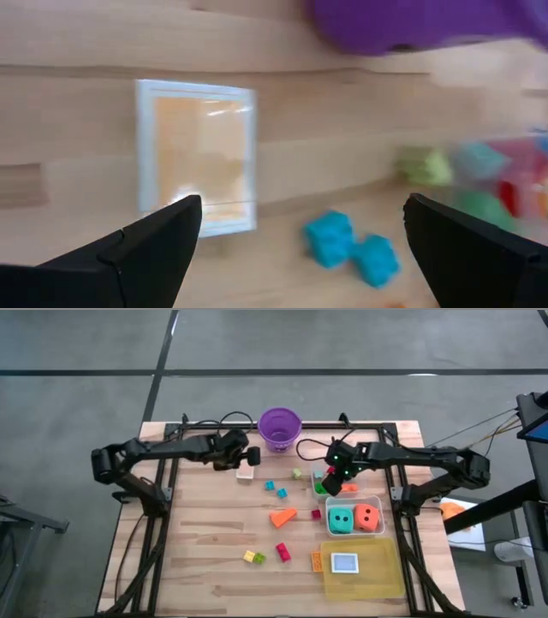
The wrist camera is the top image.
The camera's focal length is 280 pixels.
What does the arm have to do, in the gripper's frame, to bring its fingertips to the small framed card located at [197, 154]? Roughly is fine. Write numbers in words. left six centimetres, up zero centimetres, forward six centimetres
